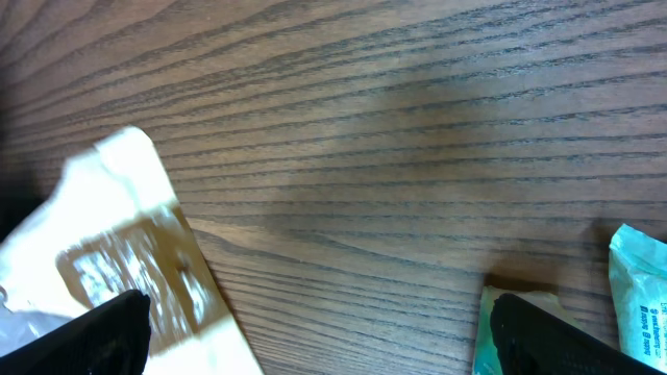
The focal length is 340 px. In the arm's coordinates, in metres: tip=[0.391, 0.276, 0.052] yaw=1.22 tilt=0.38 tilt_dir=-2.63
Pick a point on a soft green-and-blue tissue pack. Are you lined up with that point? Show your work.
Soft green-and-blue tissue pack: at (638, 255)
Where the gripper would land: (369, 242)
Gap right in the image ~ 0.086 m
Gap up in the image ~ 0.013 m, after correcting for the viewing angle (in raw pixels, the point is below the landing spot)
Image right, in the arm's axes = (cos(yaw), sin(yaw)) = (cos(1.22), sin(1.22)) = (0.344, 0.939)
Image up, in the arm's axes = (-sin(yaw), cos(yaw)) = (-0.939, 0.344)
Move = gap right * image right + gap up * image up = 0.086 * (0.344, 0.939) + 0.013 * (-0.939, 0.344) = (0.017, 0.085) m
Target = tip + move = (0.391, 0.276) + (0.017, 0.085) = (0.408, 0.361) m
Distance to move = sqrt(0.017**2 + 0.085**2) = 0.087 m
Lined up (within 0.02 m)? 0.087 >= 0.02, so no
